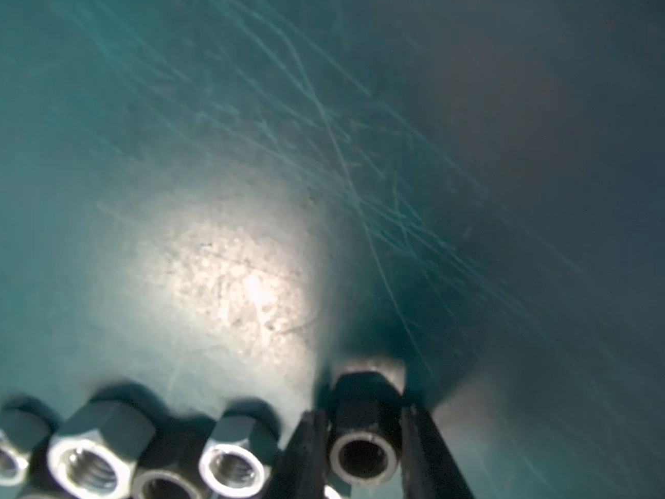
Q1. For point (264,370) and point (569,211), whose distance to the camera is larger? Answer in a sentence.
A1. That's point (264,370).

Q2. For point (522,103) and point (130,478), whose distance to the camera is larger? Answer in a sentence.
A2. That's point (130,478).

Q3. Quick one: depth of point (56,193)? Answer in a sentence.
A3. Its depth is about 8.8 cm.

